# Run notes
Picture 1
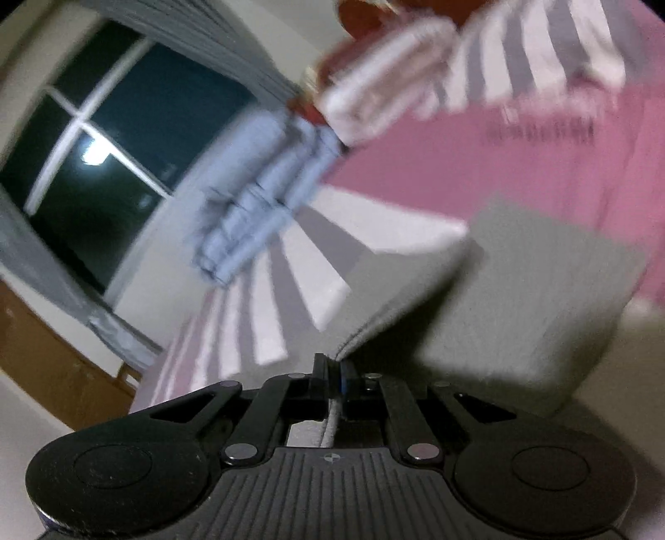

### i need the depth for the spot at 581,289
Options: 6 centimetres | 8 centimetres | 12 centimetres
12 centimetres

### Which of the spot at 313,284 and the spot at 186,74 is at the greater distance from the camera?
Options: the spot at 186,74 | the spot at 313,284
the spot at 186,74

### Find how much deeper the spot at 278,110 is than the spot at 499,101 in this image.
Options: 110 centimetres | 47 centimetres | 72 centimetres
110 centimetres

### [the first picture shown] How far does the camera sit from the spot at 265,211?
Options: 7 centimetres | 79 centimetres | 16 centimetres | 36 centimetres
79 centimetres

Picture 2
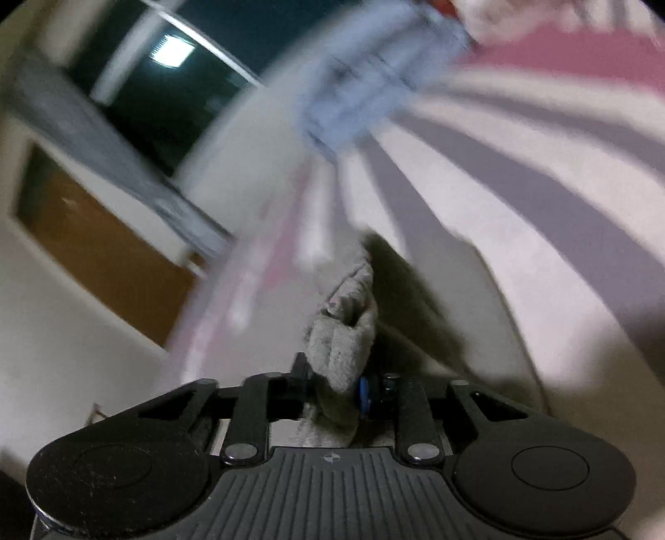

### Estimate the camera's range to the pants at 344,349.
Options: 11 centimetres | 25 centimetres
11 centimetres

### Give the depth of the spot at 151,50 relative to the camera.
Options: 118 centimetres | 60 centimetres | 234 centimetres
118 centimetres

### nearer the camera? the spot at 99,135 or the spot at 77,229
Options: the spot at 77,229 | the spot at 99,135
the spot at 99,135

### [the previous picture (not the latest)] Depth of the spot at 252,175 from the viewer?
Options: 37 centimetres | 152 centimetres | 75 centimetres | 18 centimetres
75 centimetres

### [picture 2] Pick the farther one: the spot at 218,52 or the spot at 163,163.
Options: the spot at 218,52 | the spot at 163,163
the spot at 163,163

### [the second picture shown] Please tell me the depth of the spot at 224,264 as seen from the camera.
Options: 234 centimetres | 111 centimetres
111 centimetres

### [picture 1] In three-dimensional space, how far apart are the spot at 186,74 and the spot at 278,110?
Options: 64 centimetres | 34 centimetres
64 centimetres

